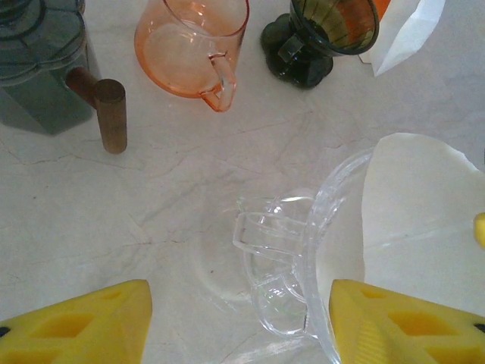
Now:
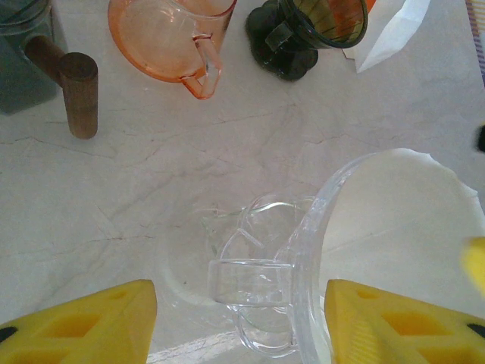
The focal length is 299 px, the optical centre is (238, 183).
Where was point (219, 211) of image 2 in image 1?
[241, 217]
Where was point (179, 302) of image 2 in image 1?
[205, 303]
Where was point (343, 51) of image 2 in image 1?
[359, 56]
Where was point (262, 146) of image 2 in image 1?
[281, 153]
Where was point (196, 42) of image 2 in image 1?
[212, 61]
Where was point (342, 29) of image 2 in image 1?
[355, 36]
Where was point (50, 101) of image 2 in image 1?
[86, 122]
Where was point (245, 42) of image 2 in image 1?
[261, 56]
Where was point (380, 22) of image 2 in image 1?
[394, 25]
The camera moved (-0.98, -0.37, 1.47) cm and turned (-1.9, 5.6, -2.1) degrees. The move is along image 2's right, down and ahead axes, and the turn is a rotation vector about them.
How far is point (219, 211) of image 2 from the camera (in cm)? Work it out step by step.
Same point in image 1: (241, 217)
Lens distortion: small
Without the rotation = (241, 217) rotated by (1.9, -5.6, 2.1) degrees = (211, 207)
Parallax in x = 211 - 219 = -8 px, too small to triangulate
Estimated depth ~ 28.4 cm
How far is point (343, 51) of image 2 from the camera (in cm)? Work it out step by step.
Same point in image 1: (359, 56)
Lens distortion: small
Without the rotation = (359, 56) rotated by (1.9, -5.6, 2.1) degrees = (332, 53)
Parallax in x = 332 - 343 = -11 px
Pixels from centre = 332 - 238 = 94 px
Depth = (focal length * move right - pixels from centre * move ahead) / parallax = (299 * (-0.98) - 94 * 1.47) / (-11) = (-293.02 - 138.18) / (-11) = -431.2 / (-11) = 39.2 cm
